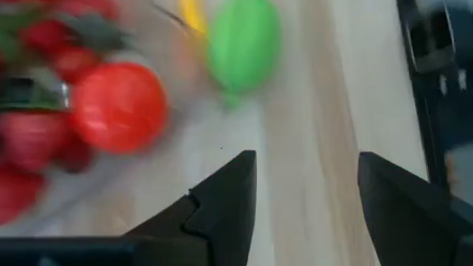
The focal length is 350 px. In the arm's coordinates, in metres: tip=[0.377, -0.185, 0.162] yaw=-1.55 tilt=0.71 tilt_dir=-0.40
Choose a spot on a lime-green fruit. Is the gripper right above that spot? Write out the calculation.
Lime-green fruit: at (244, 31)
Where the gripper would land: (222, 188)
Offset right in the image ≈ 0.000 m
Offset up in the image ≈ 0.096 m
Image right, in the arm's axes = (cos(yaw), sin(yaw)) = (cos(-1.55), sin(-1.55)) = (0.021, -1.000)
Image up, in the arm's axes = (-sin(yaw), cos(yaw)) = (1.000, 0.021)
Move = offset right · image right + offset up · image up = 0.000 · (0.021, -1.000) + 0.096 · (1.000, 0.021) = (0.096, 0.002) m
Goal = tip + move = (0.377, -0.185) + (0.096, 0.002) = (0.473, -0.183) m
Length of the move = √(0.096² + 0.002²) = 0.096 m
Lined up (within 0.02 m)? 0.096 ≥ 0.02, so no
